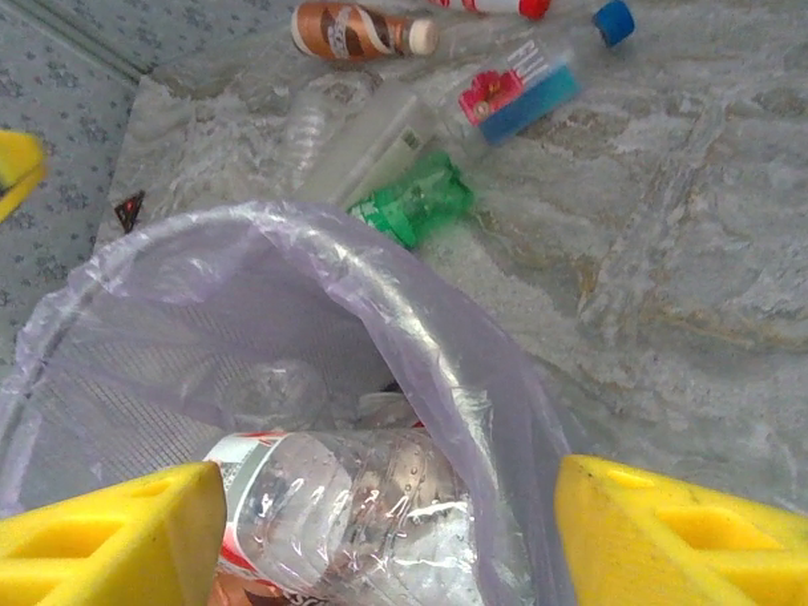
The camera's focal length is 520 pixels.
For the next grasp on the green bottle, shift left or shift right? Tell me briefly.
Hmm, right.
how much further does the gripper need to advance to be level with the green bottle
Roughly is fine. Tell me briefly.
Around 14 in forward.
